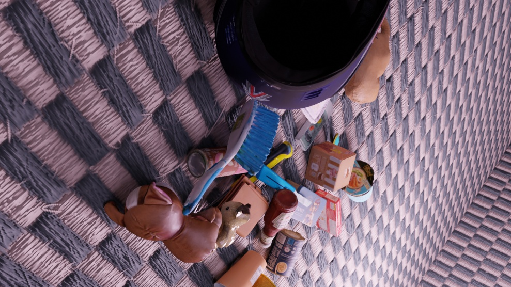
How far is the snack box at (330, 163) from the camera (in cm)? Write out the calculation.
Edge pixels: (308, 157), (351, 172)
Physical span parallel to the image plane ≈ 11.8 cm
Apparent span = sqrt((351 - 308)^2 + (172 - 157)^2) = 46 px
Focal length ≈ 470 px
Distance = focal length * physical span / apparent span = 470 * 11.8 / 46 = 120.6 cm
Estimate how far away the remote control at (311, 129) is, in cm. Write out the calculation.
Edge pixels: (330, 101), (299, 148)
Physical span parallel to the image plane ≈ 13.8 cm
Apparent span = sqrt((330 - 299)^2 + (148 - 101)^2) = 56 px
Distance = focal length * physical span / apparent span = 470 * 13.8 / 56 = 115.8 cm
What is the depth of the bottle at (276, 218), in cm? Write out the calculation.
Edge pixels: (290, 190), (262, 247)
Physical span parallel to the image plane ≈ 14.9 cm
Apparent span = sqrt((290 - 262)^2 + (247 - 190)^2) = 64 px
Distance = focal length * physical span / apparent span = 470 * 14.9 / 64 = 109.4 cm
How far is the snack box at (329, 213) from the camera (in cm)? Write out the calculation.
Edge pixels: (319, 188), (337, 236)
Physical span parallel to the image plane ≈ 14.9 cm
Apparent span = sqrt((337 - 319)^2 + (236 - 188)^2) = 51 px
Distance = focal length * physical span / apparent span = 470 * 14.9 / 51 = 137.3 cm
